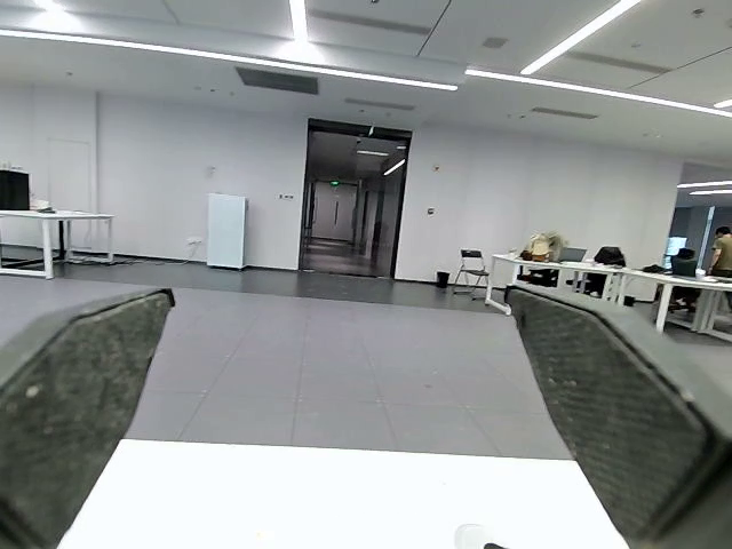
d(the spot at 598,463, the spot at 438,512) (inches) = 14.5
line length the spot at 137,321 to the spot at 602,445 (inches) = 3.9
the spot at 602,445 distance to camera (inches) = 2.5
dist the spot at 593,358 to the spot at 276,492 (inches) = 15.6
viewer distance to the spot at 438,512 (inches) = 14.5
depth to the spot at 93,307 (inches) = 2.7
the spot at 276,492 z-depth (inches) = 14.7
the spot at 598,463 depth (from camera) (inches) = 2.6
